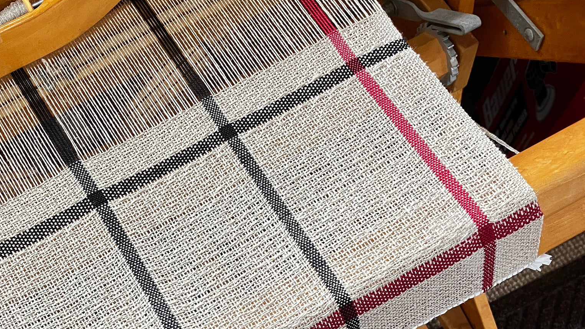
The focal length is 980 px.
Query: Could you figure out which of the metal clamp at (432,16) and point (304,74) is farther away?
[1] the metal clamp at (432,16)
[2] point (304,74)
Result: 1
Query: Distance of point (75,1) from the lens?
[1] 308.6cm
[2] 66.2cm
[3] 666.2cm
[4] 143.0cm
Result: 2
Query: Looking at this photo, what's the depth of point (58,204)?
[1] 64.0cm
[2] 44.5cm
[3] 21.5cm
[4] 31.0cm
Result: 1
